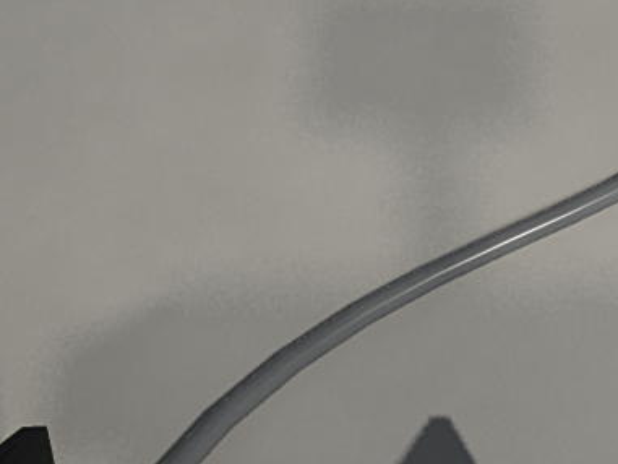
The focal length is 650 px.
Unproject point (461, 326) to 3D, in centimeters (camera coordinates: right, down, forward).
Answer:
(3.8, 2.4, 16.1)

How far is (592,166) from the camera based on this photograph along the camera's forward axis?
177 millimetres

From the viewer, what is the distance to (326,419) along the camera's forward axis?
0.506ft

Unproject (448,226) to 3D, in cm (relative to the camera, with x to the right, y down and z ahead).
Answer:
(3.8, -0.2, 17.3)

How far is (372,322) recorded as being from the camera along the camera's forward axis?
0.524 ft

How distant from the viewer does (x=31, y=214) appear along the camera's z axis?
0.609ft

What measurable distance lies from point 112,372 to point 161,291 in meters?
0.023

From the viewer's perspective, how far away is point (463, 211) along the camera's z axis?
174 millimetres

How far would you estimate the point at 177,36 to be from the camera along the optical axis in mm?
209

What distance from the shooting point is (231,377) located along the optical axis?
0.161 meters

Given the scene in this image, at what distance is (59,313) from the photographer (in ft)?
0.565

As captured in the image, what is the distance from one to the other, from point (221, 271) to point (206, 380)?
2.9cm

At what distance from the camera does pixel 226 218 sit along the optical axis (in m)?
0.180

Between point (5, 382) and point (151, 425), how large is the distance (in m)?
0.039

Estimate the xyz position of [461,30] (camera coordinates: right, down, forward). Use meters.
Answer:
(0.048, -0.063, 0.201)
